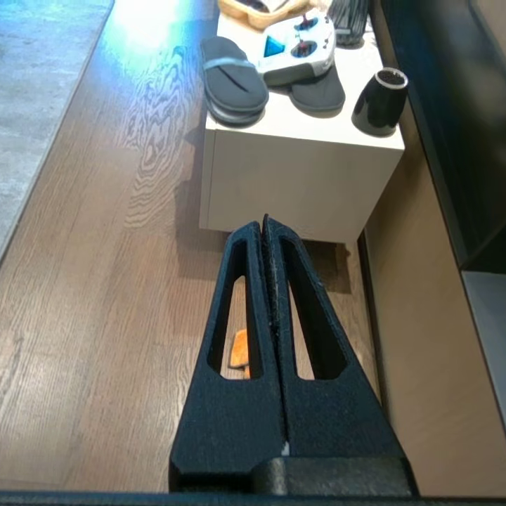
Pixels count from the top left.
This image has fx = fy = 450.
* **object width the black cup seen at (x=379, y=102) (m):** 0.09
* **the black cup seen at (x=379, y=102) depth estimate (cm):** 84
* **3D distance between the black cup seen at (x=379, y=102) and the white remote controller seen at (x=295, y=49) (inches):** 8
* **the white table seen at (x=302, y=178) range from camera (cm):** 94
